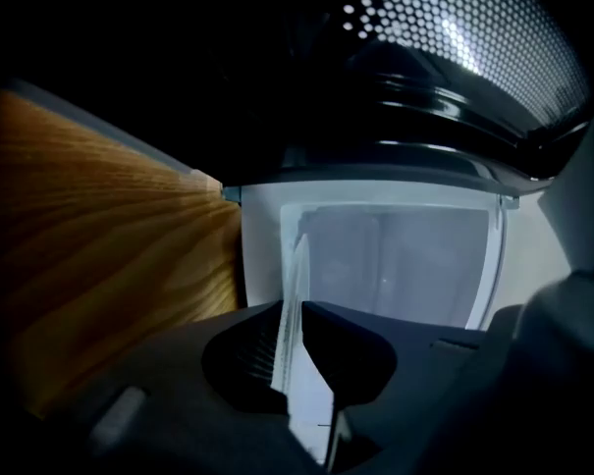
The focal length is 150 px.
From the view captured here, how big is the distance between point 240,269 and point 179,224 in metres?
0.065

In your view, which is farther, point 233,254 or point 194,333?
point 233,254

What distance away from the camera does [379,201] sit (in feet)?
0.300

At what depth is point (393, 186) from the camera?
8.7cm

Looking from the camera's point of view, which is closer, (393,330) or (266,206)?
(393,330)

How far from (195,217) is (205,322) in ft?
0.184

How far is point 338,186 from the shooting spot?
0.092 meters

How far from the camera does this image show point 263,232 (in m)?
0.103

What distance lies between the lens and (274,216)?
0.332 feet

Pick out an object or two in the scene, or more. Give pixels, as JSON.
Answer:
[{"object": "clear glass turntable plate", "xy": [297, 277]}]

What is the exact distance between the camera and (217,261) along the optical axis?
0.090 metres

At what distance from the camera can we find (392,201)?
3.56 inches

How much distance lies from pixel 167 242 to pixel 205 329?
0.144ft

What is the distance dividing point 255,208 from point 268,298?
69 mm

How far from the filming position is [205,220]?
0.079m

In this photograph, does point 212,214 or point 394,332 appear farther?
point 212,214

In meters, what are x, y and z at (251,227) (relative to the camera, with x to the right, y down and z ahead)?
(-0.029, -0.007, 0.093)

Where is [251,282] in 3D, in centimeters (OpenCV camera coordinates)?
(-3.5, 3.5, 11.0)
